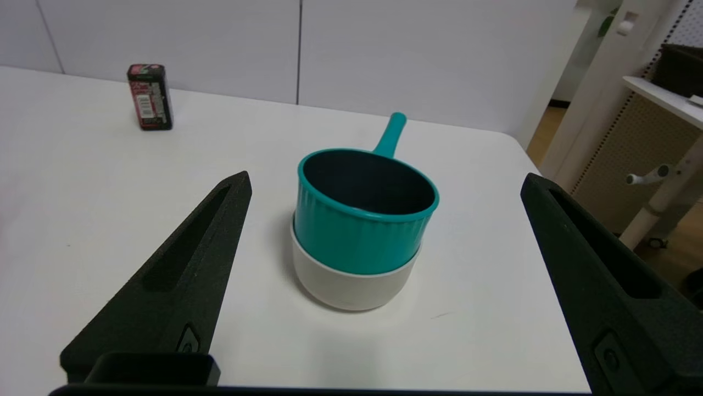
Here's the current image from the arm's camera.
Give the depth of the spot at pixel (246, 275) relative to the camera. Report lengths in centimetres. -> 31.6 cm
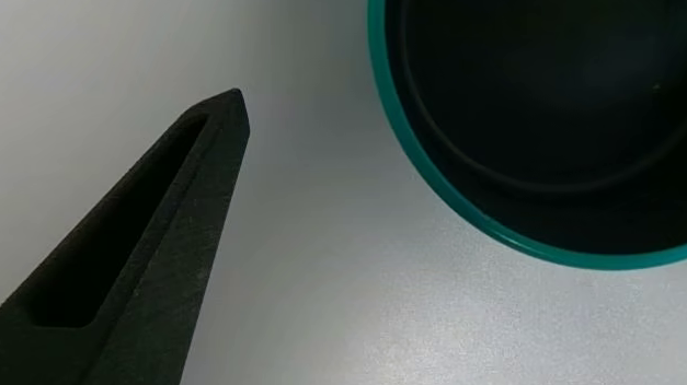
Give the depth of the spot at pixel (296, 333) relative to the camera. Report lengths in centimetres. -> 23.8 cm
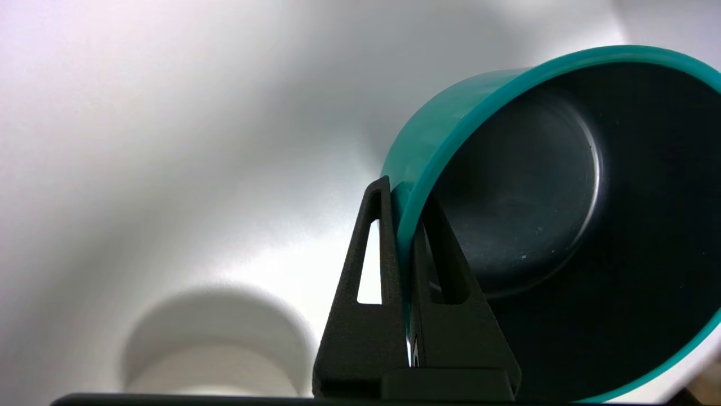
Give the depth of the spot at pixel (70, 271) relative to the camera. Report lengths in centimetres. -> 20.4 cm
